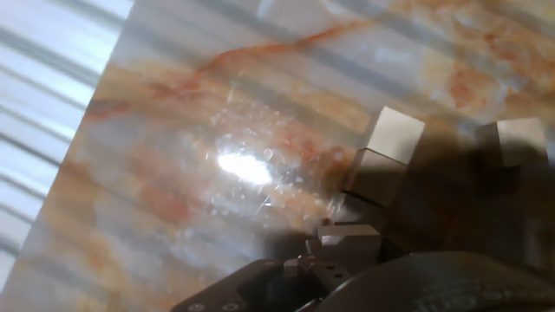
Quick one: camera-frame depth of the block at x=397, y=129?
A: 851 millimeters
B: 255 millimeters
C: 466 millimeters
B
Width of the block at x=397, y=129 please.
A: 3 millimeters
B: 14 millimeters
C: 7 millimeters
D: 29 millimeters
D
